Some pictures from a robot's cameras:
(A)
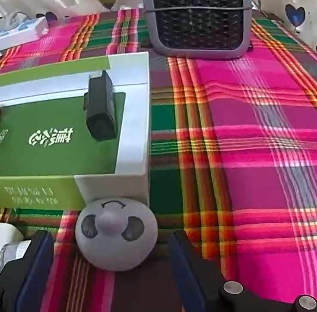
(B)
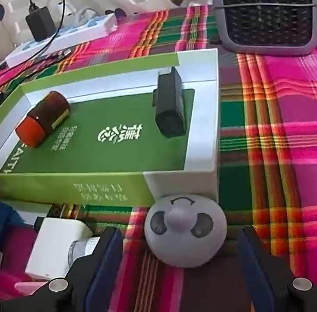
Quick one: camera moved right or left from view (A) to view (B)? Left
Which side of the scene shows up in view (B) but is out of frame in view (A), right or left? Left
